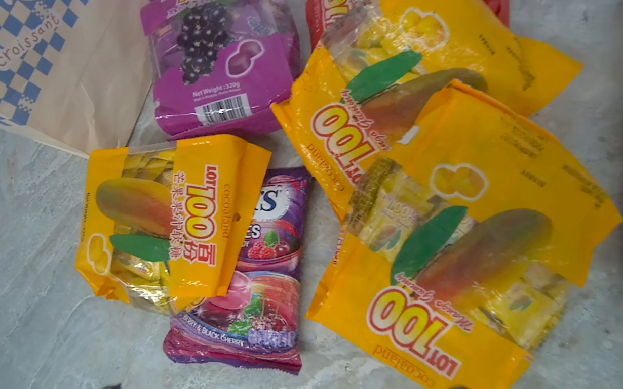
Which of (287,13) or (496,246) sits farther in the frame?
(287,13)

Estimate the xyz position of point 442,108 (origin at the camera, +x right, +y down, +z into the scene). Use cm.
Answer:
(7.5, -4.6, 20.5)

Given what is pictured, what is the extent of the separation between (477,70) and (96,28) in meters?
0.326

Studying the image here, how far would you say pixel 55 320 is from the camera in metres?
0.350

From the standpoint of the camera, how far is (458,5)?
0.822ft

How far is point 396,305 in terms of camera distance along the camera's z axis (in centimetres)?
21.9

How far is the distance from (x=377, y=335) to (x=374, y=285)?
30mm

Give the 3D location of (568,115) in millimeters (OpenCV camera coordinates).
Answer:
(205, -59, 292)

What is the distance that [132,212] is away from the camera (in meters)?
0.286

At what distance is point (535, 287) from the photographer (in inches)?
8.58

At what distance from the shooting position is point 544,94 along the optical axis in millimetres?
246

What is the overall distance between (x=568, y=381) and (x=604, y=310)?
5.3 cm

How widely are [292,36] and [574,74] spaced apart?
0.218 meters

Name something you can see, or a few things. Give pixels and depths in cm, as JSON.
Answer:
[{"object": "mango packet", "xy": [165, 219], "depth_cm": 28.3}, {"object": "purple grape packet", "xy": [223, 45], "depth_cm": 31.4}, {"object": "berry candy packet", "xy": [260, 286], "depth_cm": 27.4}]

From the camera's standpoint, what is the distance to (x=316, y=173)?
273mm

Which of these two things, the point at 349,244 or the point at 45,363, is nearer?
the point at 349,244

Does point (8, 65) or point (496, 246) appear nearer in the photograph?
point (496, 246)

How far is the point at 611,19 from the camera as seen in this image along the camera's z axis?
12.05 inches
